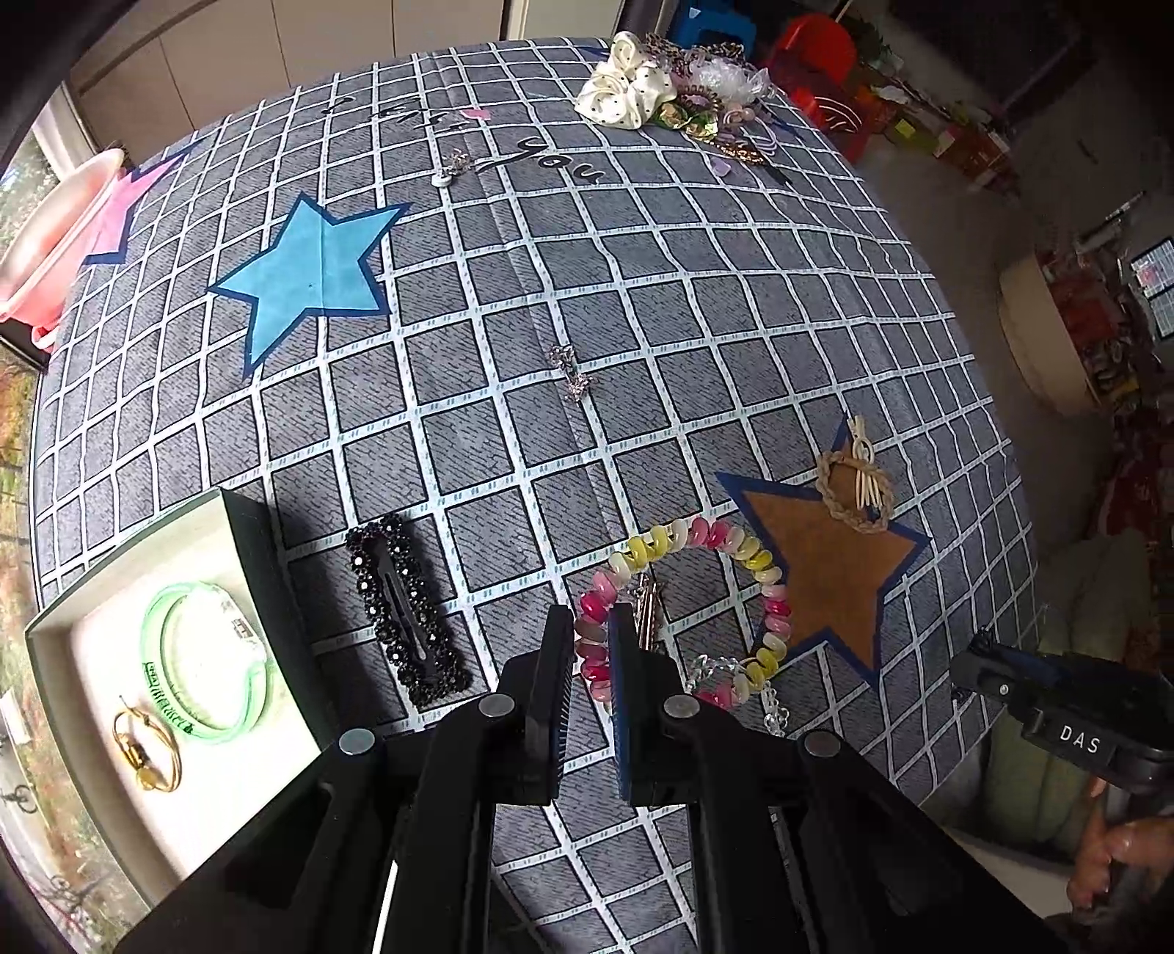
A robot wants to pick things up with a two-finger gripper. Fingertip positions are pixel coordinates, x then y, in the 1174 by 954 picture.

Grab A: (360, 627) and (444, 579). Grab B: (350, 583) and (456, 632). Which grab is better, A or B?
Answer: A

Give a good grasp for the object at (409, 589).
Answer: [[351, 627], [456, 586]]

